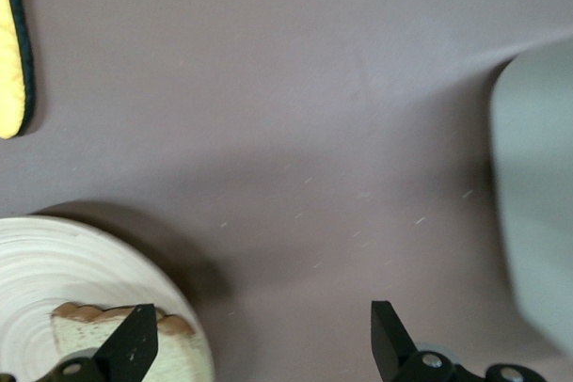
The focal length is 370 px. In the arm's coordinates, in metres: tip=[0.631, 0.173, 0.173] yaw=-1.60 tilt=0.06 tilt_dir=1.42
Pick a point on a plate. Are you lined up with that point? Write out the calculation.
Plate: at (44, 262)
Where the gripper would land: (285, 220)
Error right in the picture ≈ -0.216 m
Error up in the picture ≈ -0.032 m
Picture right, in the arm's axes = (cos(yaw), sin(yaw)) = (cos(-1.60), sin(-1.60)) = (-0.029, -1.000)
Picture up, in the arm's axes = (-sin(yaw), cos(yaw)) = (1.000, -0.029)
Move = error right · picture right + error up · picture up = -0.216 · (-0.029, -1.000) + (-0.032) · (1.000, -0.029) = (-0.026, 0.217) m
Goal = tip + move = (0.631, 0.173) + (-0.026, 0.217) = (0.605, 0.390) m
Distance to move = √((-0.026)² + 0.217²) = 0.219 m
Lined up (within 0.02 m)? 0.219 ≥ 0.02, so no
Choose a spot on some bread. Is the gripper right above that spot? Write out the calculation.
Bread: at (180, 373)
Where the gripper would land: (285, 220)
Error right in the picture ≈ -0.087 m
Error up in the picture ≈ -0.118 m
Picture right, in the arm's axes = (cos(yaw), sin(yaw)) = (cos(-1.60), sin(-1.60)) = (-0.029, -1.000)
Picture up, in the arm's axes = (-sin(yaw), cos(yaw)) = (1.000, -0.029)
Move = error right · picture right + error up · picture up = -0.087 · (-0.029, -1.000) + (-0.118) · (1.000, -0.029) = (-0.115, 0.090) m
Goal = tip + move = (0.631, 0.173) + (-0.115, 0.090) = (0.516, 0.263) m
Distance to move = √((-0.115)² + 0.090²) = 0.146 m
Lined up (within 0.02 m)? 0.146 ≥ 0.02, so no
